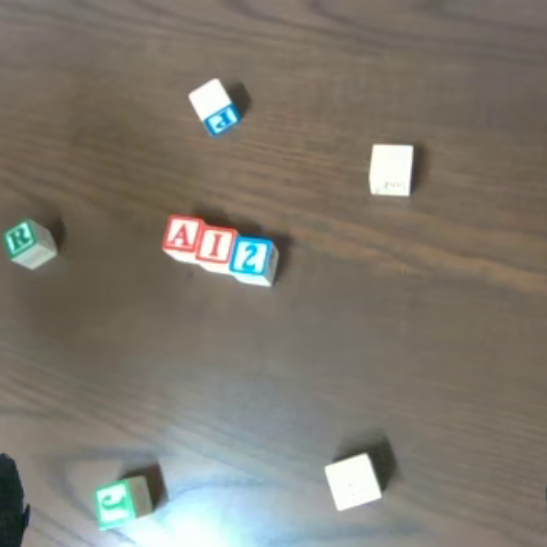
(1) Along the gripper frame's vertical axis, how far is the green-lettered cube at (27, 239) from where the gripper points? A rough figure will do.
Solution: down 8 cm
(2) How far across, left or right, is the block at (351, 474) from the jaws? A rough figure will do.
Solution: right 5 cm
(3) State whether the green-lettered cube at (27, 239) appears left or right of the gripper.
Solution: left
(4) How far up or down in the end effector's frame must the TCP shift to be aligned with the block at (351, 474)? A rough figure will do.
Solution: down 19 cm
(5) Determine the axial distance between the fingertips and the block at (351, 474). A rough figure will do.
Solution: 21 cm
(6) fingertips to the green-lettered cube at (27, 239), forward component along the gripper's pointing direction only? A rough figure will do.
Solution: 37 cm
